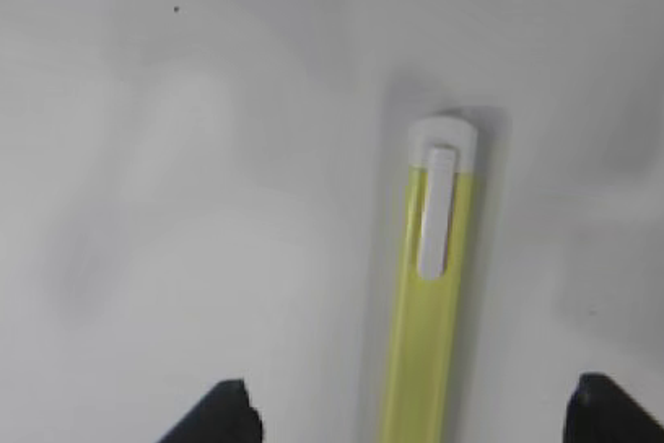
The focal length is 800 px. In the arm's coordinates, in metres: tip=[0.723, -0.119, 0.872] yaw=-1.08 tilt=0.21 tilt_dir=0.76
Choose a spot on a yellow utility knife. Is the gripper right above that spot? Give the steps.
Yellow utility knife: at (423, 394)
Spot straight below the gripper: (414, 284)
Offset right in the image ≈ 0.003 m
Offset up in the image ≈ -0.026 m
Image right, in the arm's axes = (cos(yaw), sin(yaw)) = (cos(-1.08), sin(-1.08)) = (0.471, -0.882)
Image up, in the arm's axes = (-sin(yaw), cos(yaw)) = (0.882, 0.471)
Move = offset right × image right + offset up × image up = 0.003 × (0.471, -0.882) + (-0.026) × (0.882, 0.471) = (-0.022, -0.015) m
Goal = tip + move = (0.723, -0.119) + (-0.022, -0.015) = (0.701, -0.134) m
Distance to move = √((-0.022)² + (-0.015)²) = 0.027 m
Lined up (within 0.02 m)? 0.027 ≥ 0.02, so no
